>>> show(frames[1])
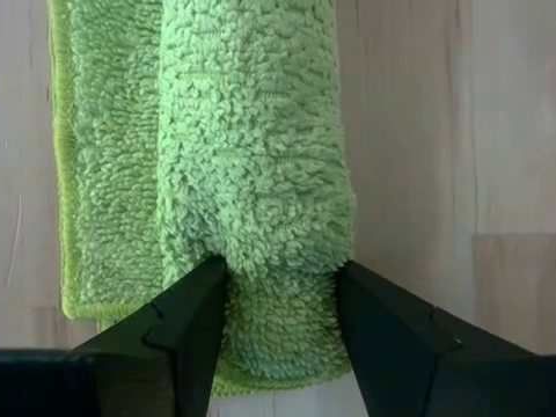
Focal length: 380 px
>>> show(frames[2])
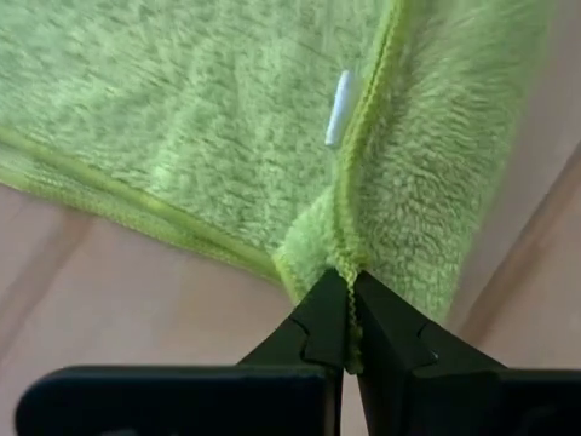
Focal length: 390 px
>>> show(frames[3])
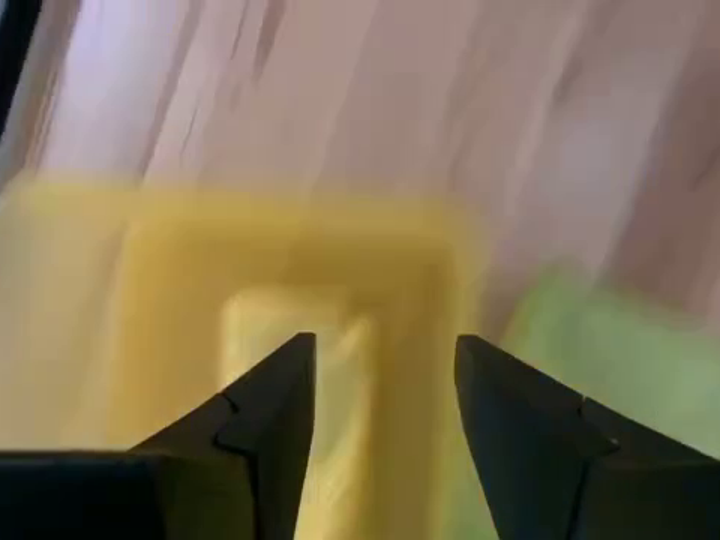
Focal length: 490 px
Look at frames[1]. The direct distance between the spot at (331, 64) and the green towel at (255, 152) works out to 1.2 inches.
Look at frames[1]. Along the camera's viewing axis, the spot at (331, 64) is 3.7 inches out.
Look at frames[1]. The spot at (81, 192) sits 4.1 inches from the camera.
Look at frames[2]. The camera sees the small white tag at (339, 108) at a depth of 4.9 inches.
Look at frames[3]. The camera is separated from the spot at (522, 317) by 8.0 inches.
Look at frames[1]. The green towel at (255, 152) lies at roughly 3.5 inches from the camera.
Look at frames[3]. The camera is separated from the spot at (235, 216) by 8.9 inches.
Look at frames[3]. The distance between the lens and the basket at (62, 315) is 9.5 inches.
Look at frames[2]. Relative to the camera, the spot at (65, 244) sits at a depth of 5.0 inches.
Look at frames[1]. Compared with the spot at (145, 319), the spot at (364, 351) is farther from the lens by 0.8 inches.
